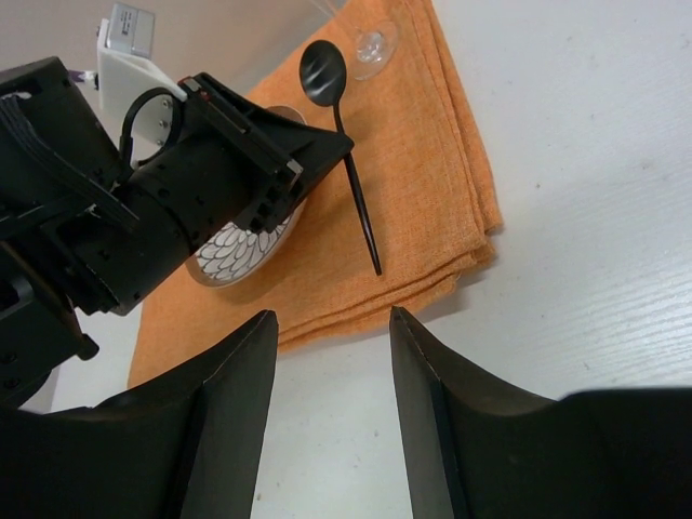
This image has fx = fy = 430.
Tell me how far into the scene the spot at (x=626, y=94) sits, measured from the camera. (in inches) ~10.4 in
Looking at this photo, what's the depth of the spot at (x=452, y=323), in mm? ~289 mm
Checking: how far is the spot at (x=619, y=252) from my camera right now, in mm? ~238 mm
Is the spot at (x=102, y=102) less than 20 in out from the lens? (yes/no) yes
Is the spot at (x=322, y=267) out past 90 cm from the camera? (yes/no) no
